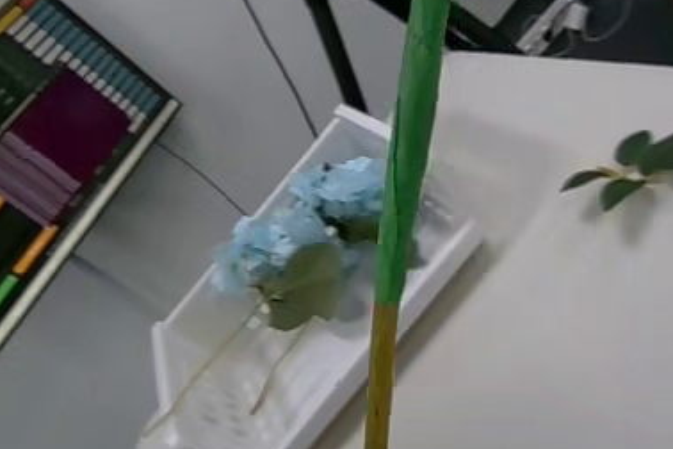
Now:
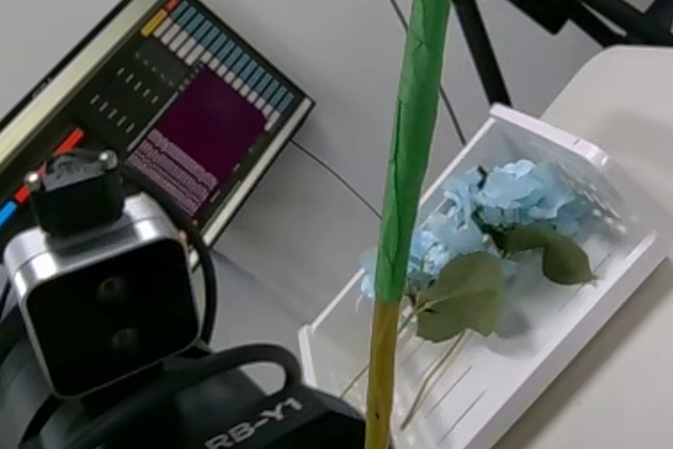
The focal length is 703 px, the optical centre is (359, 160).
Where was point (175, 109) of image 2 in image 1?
[32, 111]
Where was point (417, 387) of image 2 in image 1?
[267, 373]
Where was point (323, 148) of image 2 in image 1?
[189, 149]
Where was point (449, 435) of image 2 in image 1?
[295, 415]
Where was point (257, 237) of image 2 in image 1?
[122, 242]
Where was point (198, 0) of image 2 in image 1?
out of view
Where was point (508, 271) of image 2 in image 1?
[349, 260]
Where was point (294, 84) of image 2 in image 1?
[160, 86]
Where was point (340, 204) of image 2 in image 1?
[209, 205]
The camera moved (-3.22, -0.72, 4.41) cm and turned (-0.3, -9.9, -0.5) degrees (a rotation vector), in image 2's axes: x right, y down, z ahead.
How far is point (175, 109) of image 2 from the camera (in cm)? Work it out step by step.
Match in image 1: (32, 111)
Lens distortion: small
With the camera's turn undone = (32, 111) rotated by (0.3, 9.9, 0.5) degrees = (170, 108)
Parallax in x = 170 − 175 = -5 px, too small to triangulate
Depth ≈ 199.6 cm
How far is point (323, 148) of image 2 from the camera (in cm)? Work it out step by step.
Match in image 1: (189, 149)
Lens distortion: small
With the camera's turn undone = (189, 149) rotated by (0.3, 9.9, 0.5) degrees = (314, 145)
Parallax in x = 314 − 323 = -9 px, too small to triangulate
Depth ≈ 232.9 cm
